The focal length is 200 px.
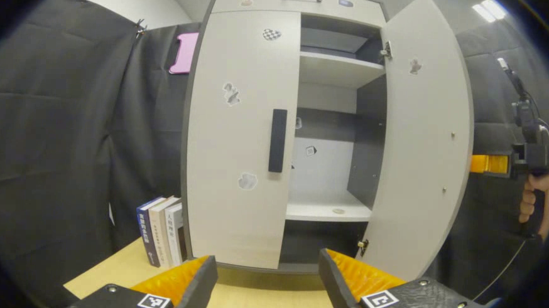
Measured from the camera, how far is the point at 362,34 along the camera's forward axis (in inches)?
20.25

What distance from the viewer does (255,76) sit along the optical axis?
0.48m

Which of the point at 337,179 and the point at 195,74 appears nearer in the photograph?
the point at 195,74

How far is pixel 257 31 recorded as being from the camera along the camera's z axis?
1.516ft

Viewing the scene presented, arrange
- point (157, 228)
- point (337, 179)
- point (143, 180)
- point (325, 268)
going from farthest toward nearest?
point (143, 180) → point (337, 179) → point (157, 228) → point (325, 268)

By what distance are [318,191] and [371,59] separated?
598 mm

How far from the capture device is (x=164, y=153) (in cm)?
103.1

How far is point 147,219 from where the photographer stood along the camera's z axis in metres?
0.57

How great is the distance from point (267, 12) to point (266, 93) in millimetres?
309

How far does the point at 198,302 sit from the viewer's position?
8.3 centimetres

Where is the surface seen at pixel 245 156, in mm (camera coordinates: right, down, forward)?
(-73, 7, 500)

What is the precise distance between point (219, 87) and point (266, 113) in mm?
148

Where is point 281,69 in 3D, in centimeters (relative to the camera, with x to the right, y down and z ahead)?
(1.9, -24.6, 47.2)

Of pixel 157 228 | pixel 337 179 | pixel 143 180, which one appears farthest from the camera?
pixel 143 180

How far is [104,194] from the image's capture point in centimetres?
90.5

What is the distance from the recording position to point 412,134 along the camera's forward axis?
36.8 cm

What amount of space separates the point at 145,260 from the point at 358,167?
0.96m

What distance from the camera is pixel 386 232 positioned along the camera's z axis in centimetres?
41.6

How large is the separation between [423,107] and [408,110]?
0.06 m

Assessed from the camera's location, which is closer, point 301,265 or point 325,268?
point 325,268

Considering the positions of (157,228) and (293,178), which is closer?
(157,228)

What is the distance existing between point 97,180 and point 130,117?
0.49 metres

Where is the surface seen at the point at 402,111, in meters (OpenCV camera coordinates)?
(0.312, -0.118, 0.408)
